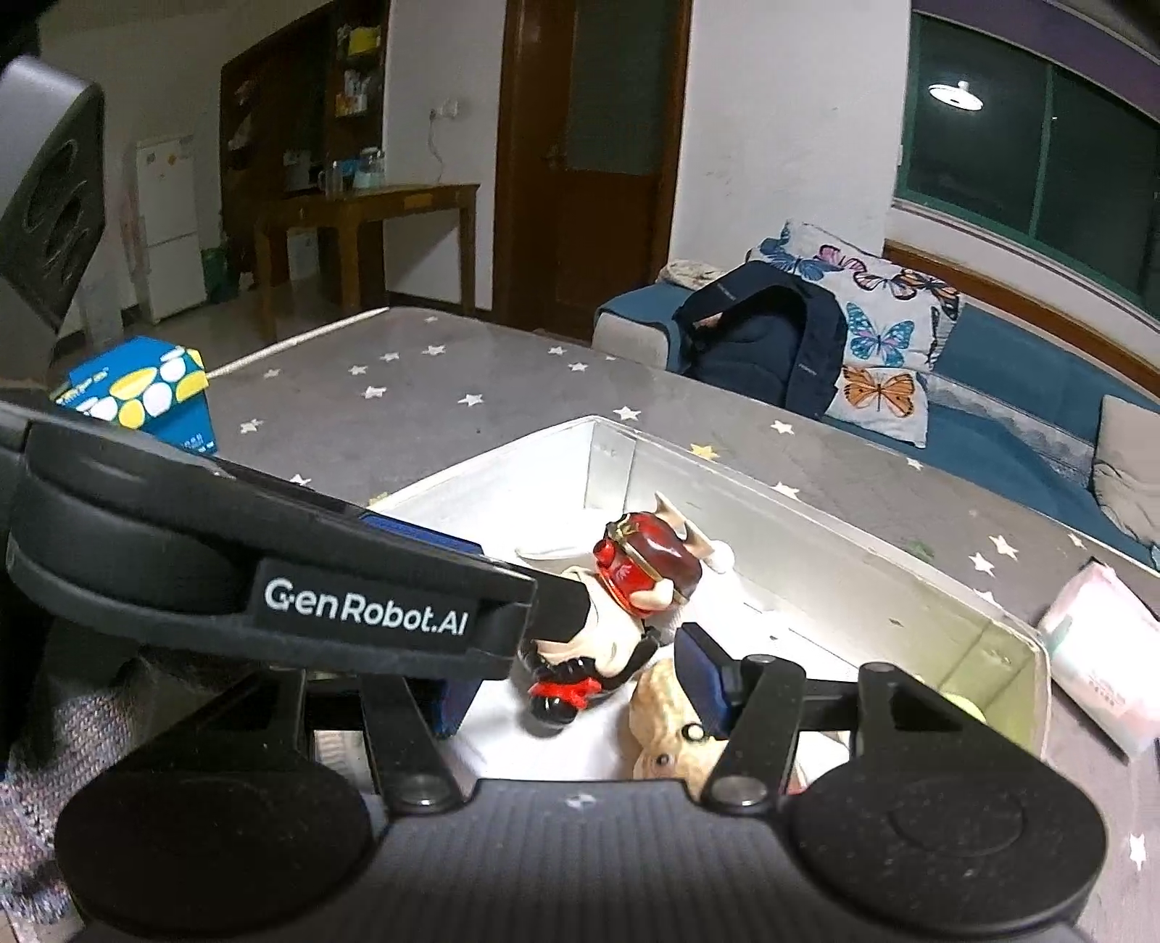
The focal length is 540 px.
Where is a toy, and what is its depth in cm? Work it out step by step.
Pixel: (642, 574)
Endpoints: (529, 698), (692, 524)
Apparent size = √((692 - 529)² + (698 - 524)²) = 238 px
Actual size ≈ 9.5 cm
Depth = focal length × actual size / apparent size = 540 × 9.5 / 238 = 21.6 cm
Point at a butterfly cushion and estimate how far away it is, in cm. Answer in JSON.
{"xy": [884, 400], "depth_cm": 125.1}
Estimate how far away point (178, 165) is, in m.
2.448
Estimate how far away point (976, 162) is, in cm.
147.9
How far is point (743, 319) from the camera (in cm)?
116.6
